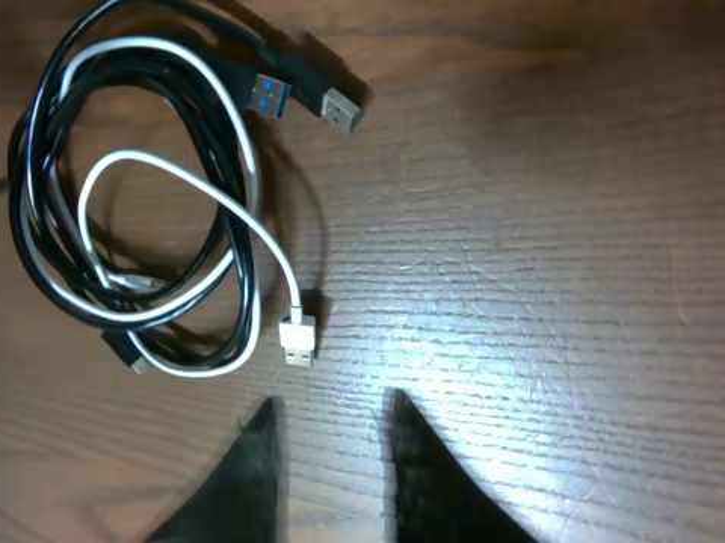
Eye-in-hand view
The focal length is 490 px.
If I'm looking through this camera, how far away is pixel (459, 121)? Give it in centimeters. About 16 cm from the camera.
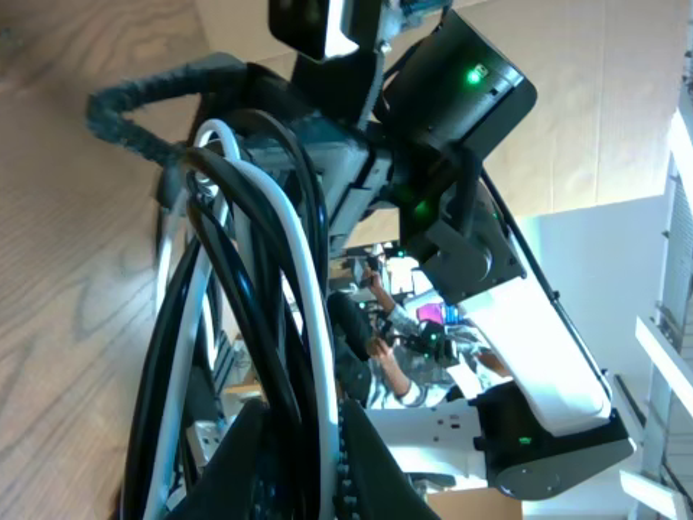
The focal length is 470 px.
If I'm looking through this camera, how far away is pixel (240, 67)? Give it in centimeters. About 23 cm from the camera.
